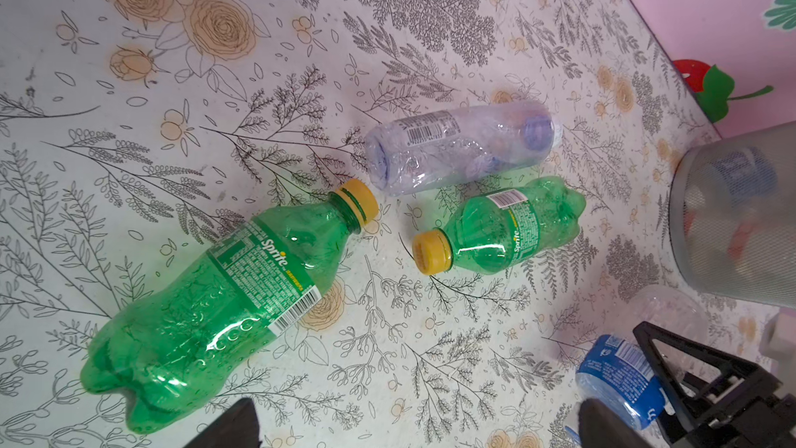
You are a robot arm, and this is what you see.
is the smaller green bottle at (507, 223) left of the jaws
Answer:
nope
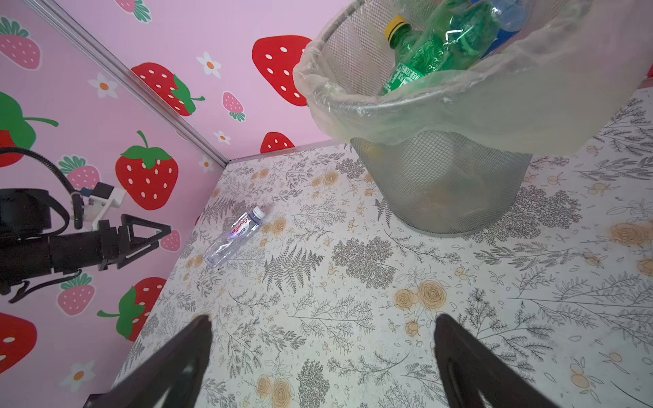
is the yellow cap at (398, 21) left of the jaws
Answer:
nope
